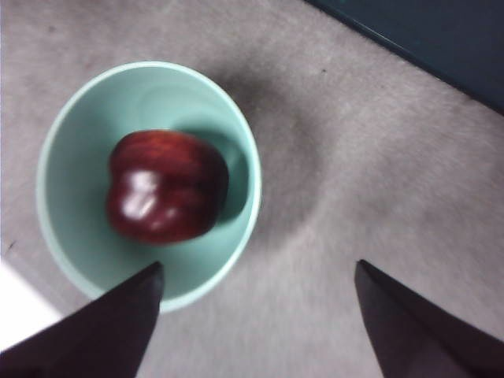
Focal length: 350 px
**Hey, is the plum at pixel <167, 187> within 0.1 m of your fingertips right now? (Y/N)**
Y.

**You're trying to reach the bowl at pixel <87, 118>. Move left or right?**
Easy: left.

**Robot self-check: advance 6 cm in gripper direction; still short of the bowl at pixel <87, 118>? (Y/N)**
Y.

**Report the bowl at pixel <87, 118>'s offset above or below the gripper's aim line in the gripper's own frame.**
Move the gripper 0.037 m up.

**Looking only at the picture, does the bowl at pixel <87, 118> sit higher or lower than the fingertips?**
The bowl at pixel <87, 118> is higher in the picture.

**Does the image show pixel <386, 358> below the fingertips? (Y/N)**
Y.

